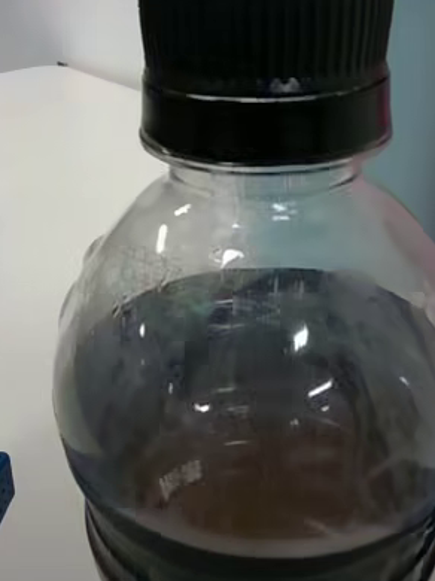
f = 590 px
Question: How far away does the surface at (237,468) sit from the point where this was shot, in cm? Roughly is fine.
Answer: 8

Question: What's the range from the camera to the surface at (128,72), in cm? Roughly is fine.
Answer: 70

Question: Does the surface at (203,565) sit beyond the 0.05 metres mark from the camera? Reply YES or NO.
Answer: YES

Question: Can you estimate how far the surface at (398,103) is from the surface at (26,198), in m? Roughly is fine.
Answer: 0.29

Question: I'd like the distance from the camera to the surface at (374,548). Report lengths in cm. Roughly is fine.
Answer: 8

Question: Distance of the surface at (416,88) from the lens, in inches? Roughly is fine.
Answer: 10

